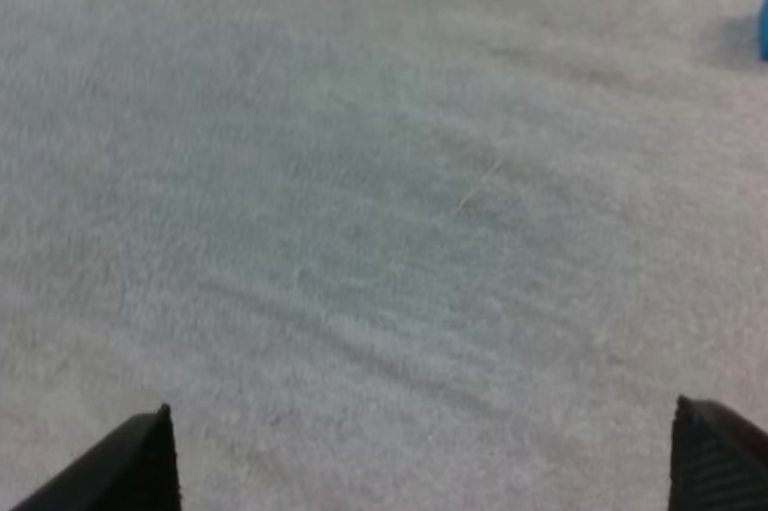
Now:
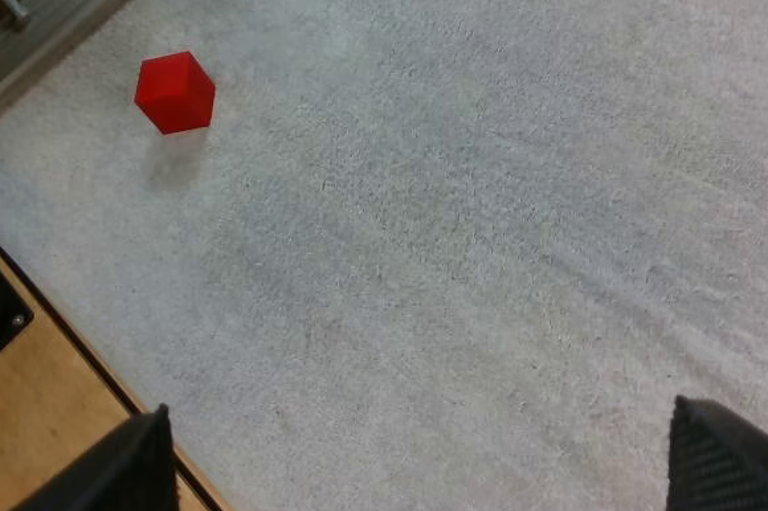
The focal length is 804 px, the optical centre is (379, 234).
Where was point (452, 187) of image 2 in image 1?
[96, 238]
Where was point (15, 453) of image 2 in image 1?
out of view
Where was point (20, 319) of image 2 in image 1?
out of view
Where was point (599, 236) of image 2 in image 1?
[248, 255]
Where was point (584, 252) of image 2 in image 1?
[238, 273]
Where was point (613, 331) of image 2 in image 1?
[277, 341]
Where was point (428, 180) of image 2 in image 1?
[69, 237]
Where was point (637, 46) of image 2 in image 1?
[249, 74]
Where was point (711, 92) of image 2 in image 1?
[321, 105]
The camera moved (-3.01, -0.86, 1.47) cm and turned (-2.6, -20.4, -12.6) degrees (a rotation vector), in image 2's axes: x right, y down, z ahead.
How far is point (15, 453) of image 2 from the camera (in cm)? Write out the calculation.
Match in image 1: out of view, so can't triangulate
Depth by eye ~ 51.2 cm
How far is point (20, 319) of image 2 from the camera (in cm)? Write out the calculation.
Match in image 1: out of view, so can't triangulate
Depth by eye ~ 56.5 cm
